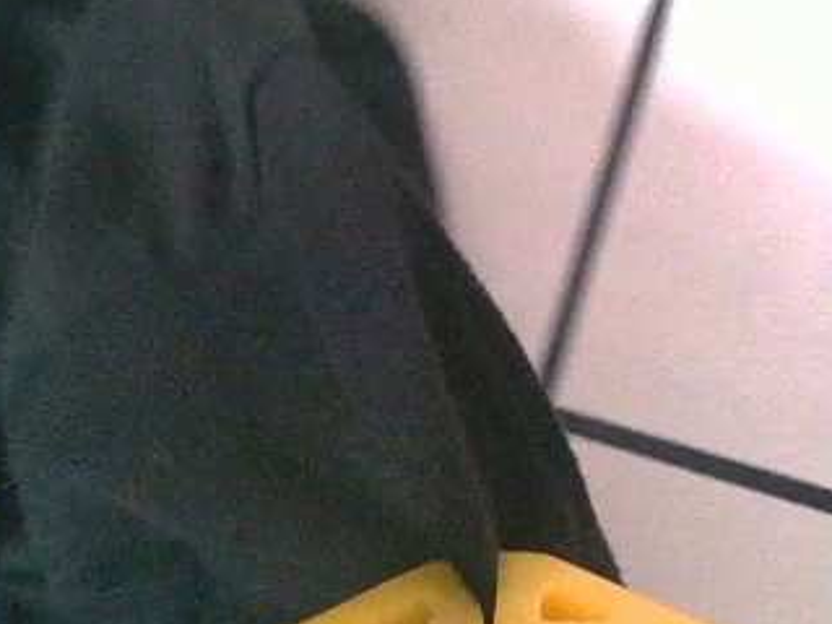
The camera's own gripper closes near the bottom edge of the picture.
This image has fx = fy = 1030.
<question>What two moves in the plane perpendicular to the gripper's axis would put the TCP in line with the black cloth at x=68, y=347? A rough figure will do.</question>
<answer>left 71 mm and down 24 mm</answer>
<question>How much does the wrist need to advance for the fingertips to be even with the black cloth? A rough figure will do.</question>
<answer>about 83 mm</answer>
